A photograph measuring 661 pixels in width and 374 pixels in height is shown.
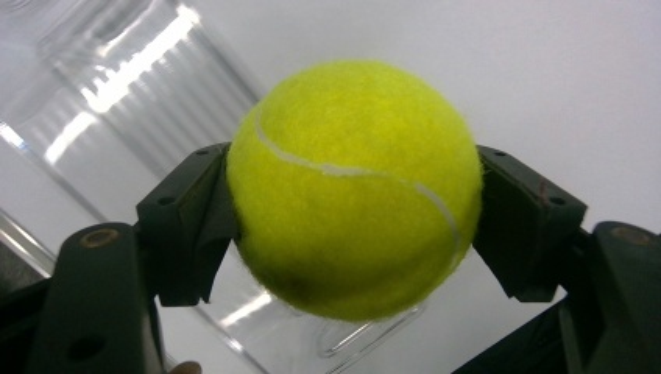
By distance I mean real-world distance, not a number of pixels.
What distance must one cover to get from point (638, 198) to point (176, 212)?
32.0 centimetres

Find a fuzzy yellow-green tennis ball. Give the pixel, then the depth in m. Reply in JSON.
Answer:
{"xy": [354, 187], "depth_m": 0.064}

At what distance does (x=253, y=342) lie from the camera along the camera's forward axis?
26.5 centimetres

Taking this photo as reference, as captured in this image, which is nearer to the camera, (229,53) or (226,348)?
(229,53)

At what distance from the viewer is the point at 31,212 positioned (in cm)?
23.1

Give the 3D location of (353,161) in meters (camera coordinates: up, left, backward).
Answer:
(0.005, -0.004, -0.063)

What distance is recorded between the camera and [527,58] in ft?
0.73

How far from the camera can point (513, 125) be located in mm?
234

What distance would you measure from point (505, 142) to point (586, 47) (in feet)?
0.26

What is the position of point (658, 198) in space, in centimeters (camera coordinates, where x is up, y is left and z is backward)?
(-0.9, -24.6, -25.3)

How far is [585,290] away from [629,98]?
0.24 metres

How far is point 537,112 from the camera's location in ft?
0.76

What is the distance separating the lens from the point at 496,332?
0.28m

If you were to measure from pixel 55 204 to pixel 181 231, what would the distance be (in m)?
0.23

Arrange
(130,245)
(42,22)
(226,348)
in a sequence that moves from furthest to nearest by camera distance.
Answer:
(226,348) > (42,22) > (130,245)

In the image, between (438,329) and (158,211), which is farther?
(438,329)

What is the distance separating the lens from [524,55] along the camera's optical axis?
223 mm

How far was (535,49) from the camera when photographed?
22.3 cm
